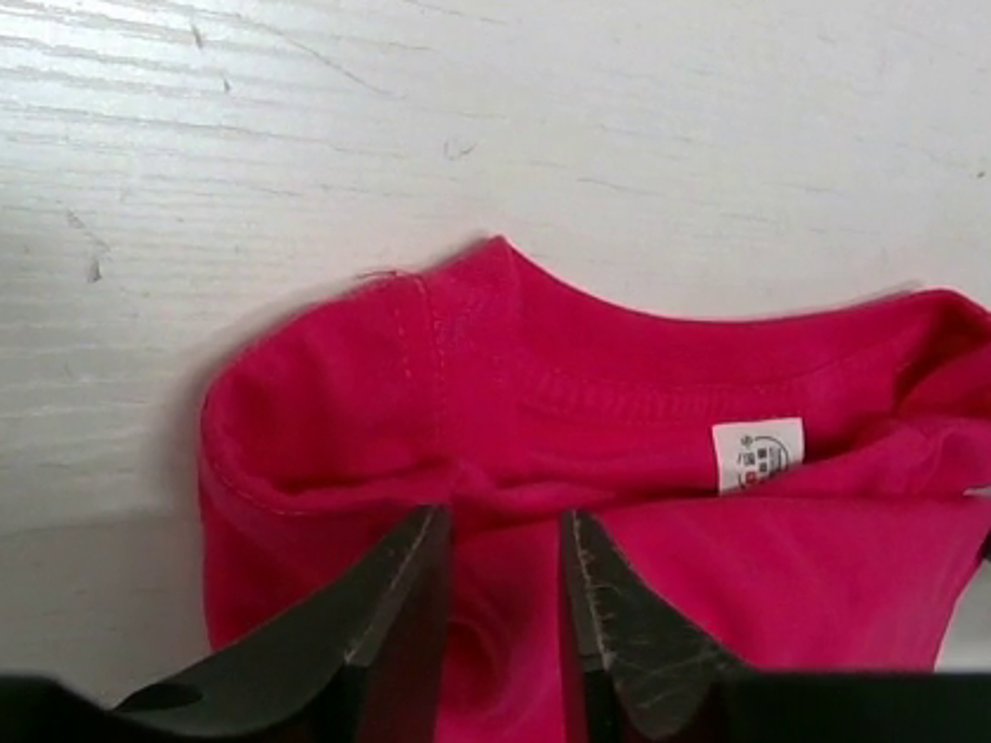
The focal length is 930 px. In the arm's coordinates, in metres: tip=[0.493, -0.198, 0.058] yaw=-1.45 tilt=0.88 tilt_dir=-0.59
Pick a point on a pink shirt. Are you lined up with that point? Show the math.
Pink shirt: pixel (482, 388)
Spot straight below the gripper: (415, 488)
Error right in the picture ≈ 0.020 m
Error up in the picture ≈ 0.015 m
Picture right, in the arm's axes = (cos(yaw), sin(yaw)) = (cos(-1.45), sin(-1.45)) = (0.121, -0.993)
Picture up, in the arm's axes = (-sin(yaw), cos(yaw)) = (0.993, 0.121)
Move = error right × picture right + error up × picture up = 0.020 × (0.121, -0.993) + 0.015 × (0.993, 0.121) = (0.017, -0.018) m
Goal = tip + move = (0.493, -0.198) + (0.017, -0.018) = (0.510, -0.216) m
Length of the move = √(0.017² + (-0.018)²) = 0.025 m
Lined up (within 0.02 m)? 0.025 ≥ 0.02, so no
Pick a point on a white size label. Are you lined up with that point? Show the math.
White size label: pixel (753, 451)
Spot straight below the gripper: (415, 488)
Error right in the picture ≈ 0.101 m
Error up in the picture ≈ -0.012 m (measured parallel to the ground, though from here the point appears above the landing spot)
Picture right, in the arm's axes = (cos(yaw), sin(yaw)) = (cos(-1.45), sin(-1.45)) = (0.121, -0.993)
Picture up, in the arm's axes = (-sin(yaw), cos(yaw)) = (0.993, 0.121)
Move = error right × picture right + error up × picture up = 0.101 × (0.121, -0.993) + (-0.012) × (0.993, 0.121) = (0.000, -0.102) m
Goal = tip + move = (0.493, -0.198) + (0.000, -0.102) = (0.493, -0.300) m
Length of the move = √(0.000² + (-0.102)²) = 0.102 m
Lined up (within 0.02 m)? 0.102 ≥ 0.02, so no
